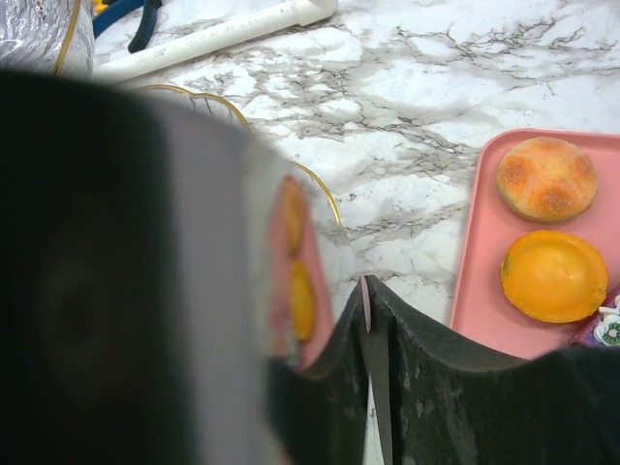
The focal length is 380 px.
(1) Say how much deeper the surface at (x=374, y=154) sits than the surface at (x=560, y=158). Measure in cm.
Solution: 8.8 cm
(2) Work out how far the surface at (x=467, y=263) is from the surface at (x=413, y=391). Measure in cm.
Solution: 24.0 cm
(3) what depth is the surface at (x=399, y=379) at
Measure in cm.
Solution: 8.3 cm
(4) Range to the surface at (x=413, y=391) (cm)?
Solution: 7.2 cm
